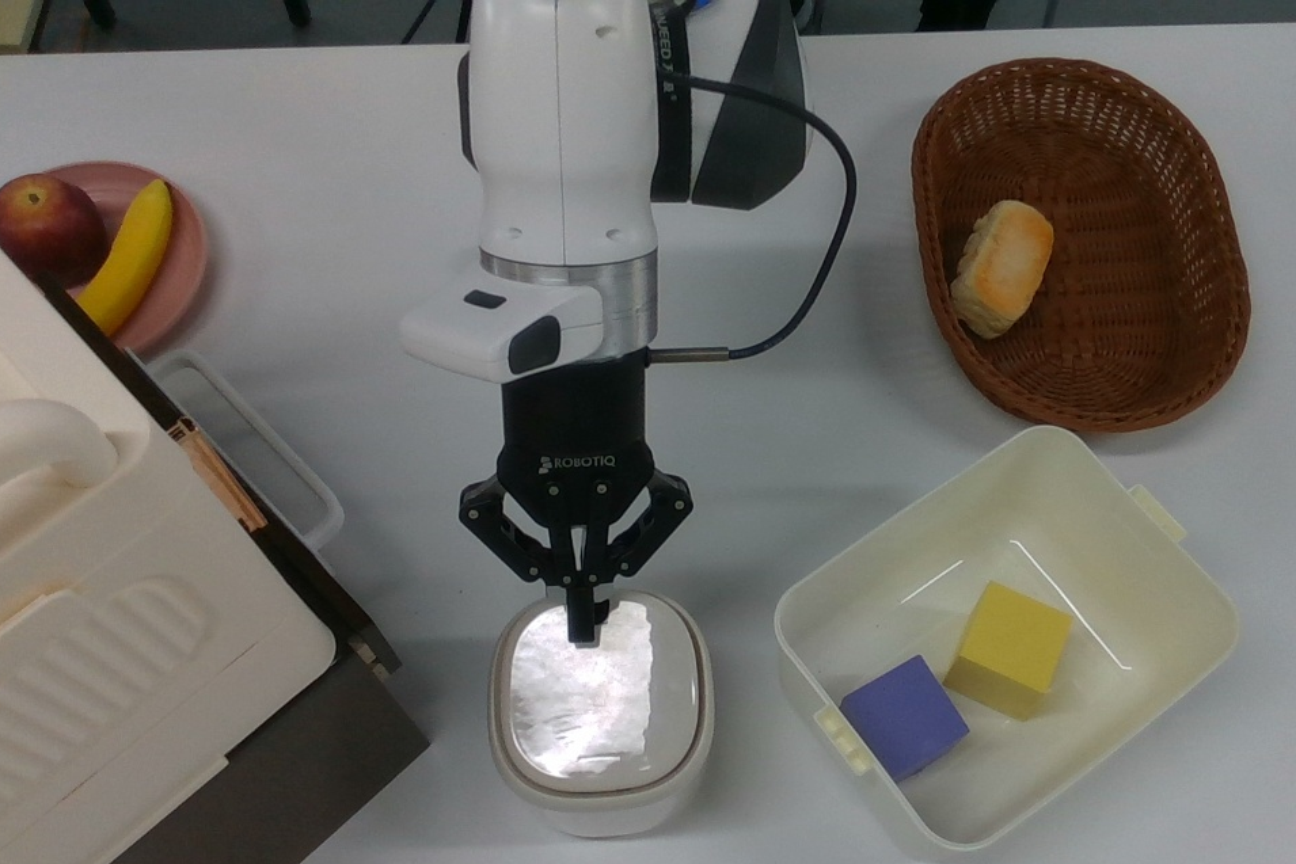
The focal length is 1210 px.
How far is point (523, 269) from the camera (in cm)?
56.9
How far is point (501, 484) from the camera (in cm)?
64.6
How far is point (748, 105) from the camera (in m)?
0.621
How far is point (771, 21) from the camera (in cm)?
63.0
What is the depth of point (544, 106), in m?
0.534
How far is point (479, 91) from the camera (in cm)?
55.0
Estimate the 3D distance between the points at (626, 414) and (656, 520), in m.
0.073
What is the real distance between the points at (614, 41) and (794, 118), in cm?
13.2
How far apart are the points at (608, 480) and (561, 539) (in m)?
0.043
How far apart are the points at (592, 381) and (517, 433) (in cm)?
5.2
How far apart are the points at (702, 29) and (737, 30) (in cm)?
1.8
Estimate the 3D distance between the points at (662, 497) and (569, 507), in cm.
5.2
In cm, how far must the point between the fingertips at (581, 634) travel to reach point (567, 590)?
3.5
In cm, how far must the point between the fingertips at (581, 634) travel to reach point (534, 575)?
5.6
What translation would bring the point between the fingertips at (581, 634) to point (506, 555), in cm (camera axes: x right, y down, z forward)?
-3.5, -4.8, -4.3
